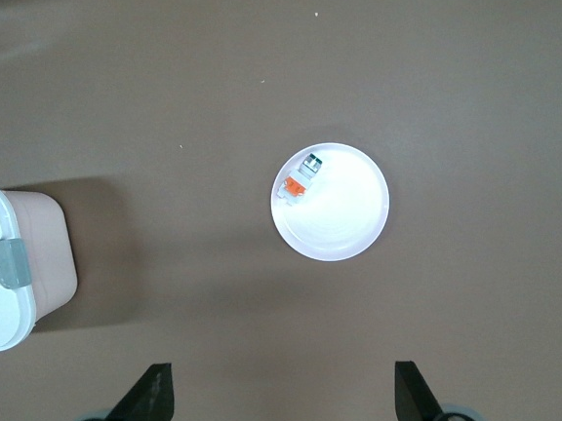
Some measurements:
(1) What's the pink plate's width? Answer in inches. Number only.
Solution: 7.3
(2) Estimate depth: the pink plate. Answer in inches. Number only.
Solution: 23.9
